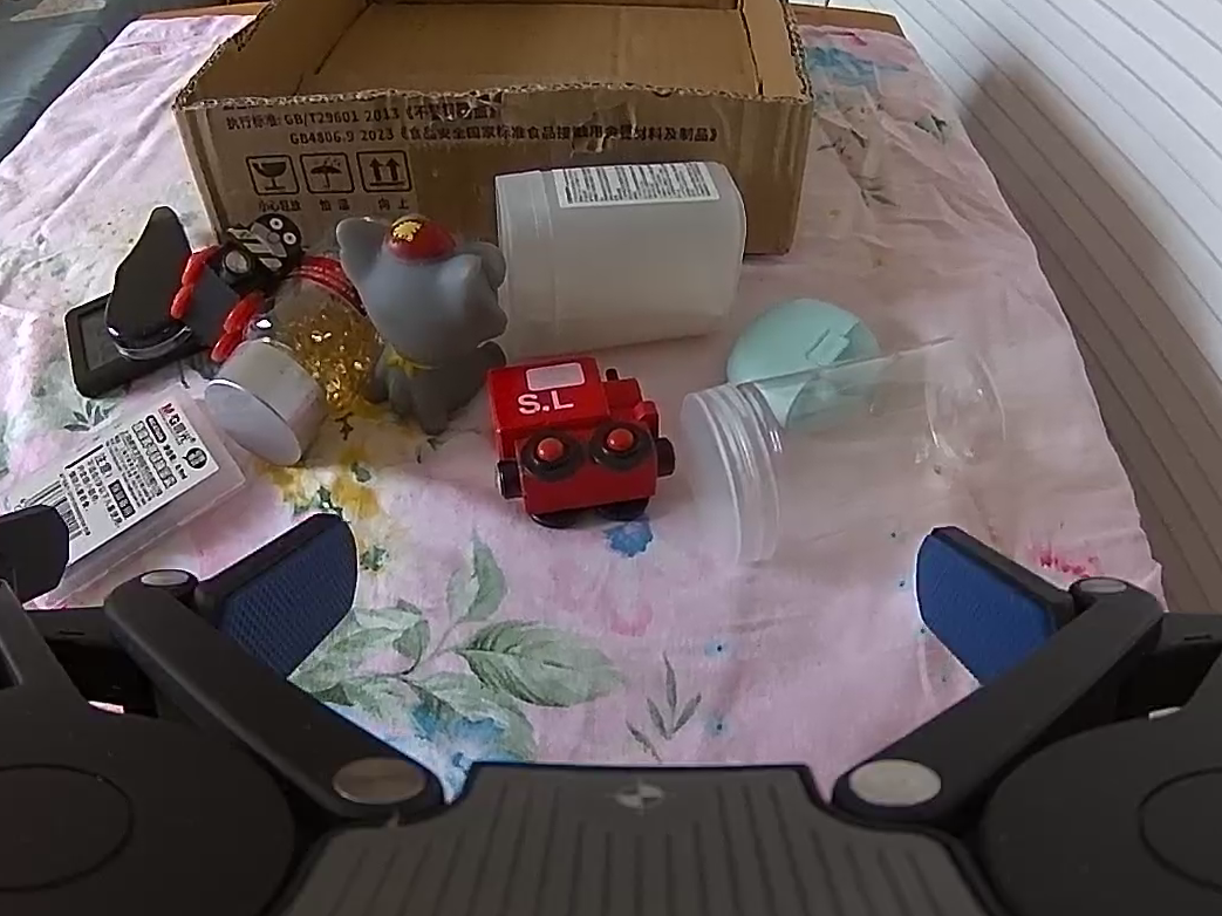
[request] If the screen darkens row by row starting at the bottom, which of the grey figurine or the red toy train goes dark first?
[reply] the red toy train
[request] From the camera's viewpoint, would 'go left of the white bottle located at column 620, row 250' be a good hint for finding the jar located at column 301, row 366?
[reply] yes
[request] Which direction of camera yaw, left or right, would take the jar farther from the middle of the image?
[reply] right
[request] Is the grey figurine closer to the image's right edge than to its left edge?
[reply] no
[request] Would the box located at column 424, row 60 get closer to the centre if the camera's view shifted left?
[reply] yes
[request] Suppose the picture is rotated 270 degrees clockwise. Is the box located at column 424, row 60 then in the top or bottom half?
[reply] bottom
